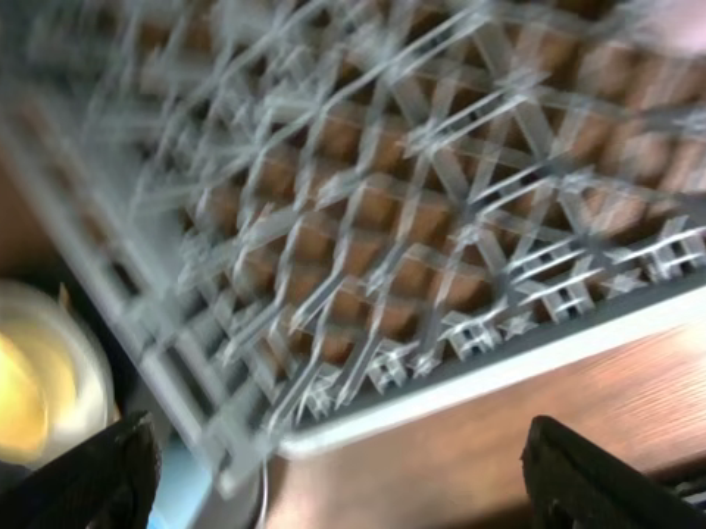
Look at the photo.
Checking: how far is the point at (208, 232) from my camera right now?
I'd say 364 mm.

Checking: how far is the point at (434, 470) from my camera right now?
I'd say 393 mm.

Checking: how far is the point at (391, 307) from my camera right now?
I'd say 358 mm.

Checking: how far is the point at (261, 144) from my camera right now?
I'd say 336 mm.

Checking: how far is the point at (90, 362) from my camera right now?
I'd say 419 mm.

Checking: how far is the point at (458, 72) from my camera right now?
I'd say 290 mm.

